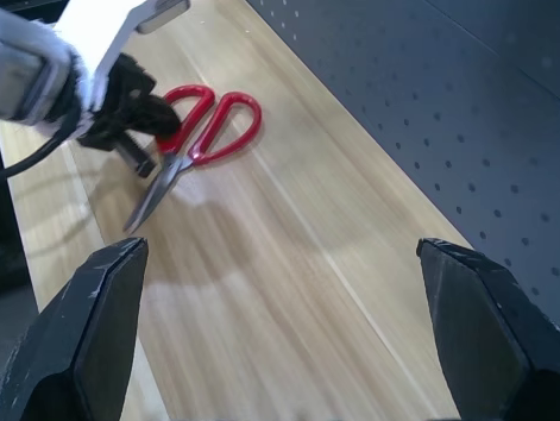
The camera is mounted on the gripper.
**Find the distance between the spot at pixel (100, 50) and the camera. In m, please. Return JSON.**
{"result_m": 0.274}

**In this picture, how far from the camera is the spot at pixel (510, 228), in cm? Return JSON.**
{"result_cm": 30.1}

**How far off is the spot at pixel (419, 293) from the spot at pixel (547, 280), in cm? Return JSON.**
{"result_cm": 7.3}

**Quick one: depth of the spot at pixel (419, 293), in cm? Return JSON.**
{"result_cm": 31.4}

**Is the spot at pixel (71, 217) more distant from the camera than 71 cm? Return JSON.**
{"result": false}

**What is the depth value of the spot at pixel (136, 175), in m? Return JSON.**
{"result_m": 0.366}

